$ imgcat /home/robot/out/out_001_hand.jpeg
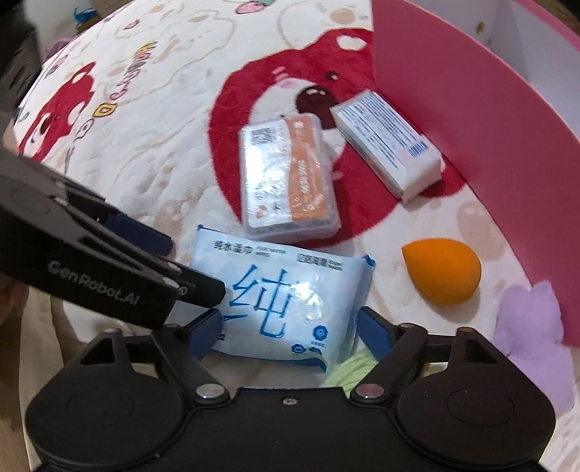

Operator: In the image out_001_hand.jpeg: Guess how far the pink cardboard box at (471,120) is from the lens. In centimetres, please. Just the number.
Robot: 13.0
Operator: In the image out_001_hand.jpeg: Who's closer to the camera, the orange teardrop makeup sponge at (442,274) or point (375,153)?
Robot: orange teardrop makeup sponge at (442,274)
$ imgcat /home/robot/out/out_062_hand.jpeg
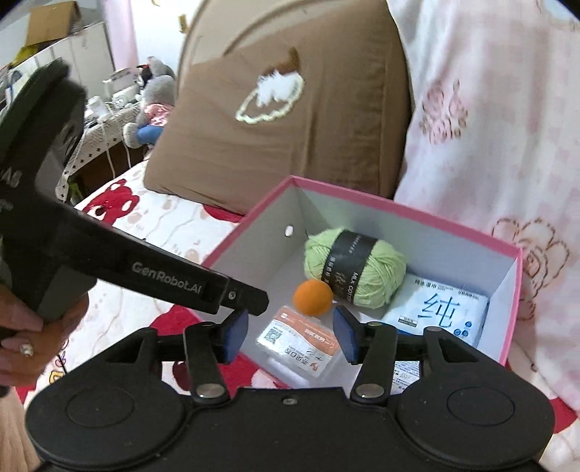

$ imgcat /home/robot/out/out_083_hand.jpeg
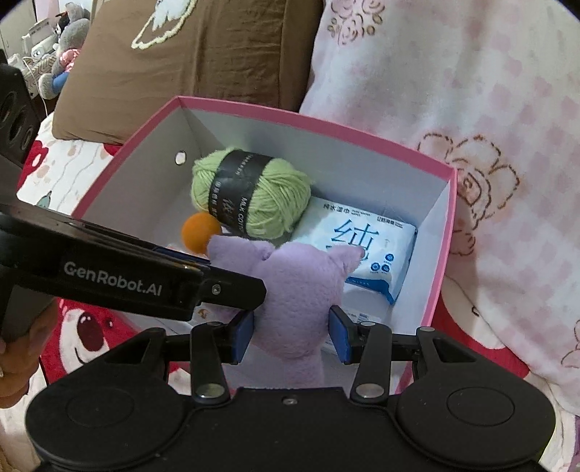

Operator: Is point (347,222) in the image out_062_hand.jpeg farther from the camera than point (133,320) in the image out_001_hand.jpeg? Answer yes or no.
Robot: yes
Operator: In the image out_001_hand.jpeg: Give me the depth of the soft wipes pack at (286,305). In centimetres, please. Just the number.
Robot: 14.4
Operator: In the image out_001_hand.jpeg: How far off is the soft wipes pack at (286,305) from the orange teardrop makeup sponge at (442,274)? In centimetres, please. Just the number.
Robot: 9.2
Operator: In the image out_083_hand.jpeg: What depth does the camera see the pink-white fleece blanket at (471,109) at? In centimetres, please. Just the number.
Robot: 14.8
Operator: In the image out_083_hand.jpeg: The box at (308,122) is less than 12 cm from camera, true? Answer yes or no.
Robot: no
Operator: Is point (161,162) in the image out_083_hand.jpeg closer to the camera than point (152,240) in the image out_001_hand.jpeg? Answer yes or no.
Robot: no
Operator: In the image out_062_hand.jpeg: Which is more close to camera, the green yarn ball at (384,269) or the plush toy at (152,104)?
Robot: green yarn ball
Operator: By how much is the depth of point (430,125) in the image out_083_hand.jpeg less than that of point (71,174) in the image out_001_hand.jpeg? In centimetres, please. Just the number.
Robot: 4.2
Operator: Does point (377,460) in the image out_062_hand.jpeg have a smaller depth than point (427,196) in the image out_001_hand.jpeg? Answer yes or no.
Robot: yes
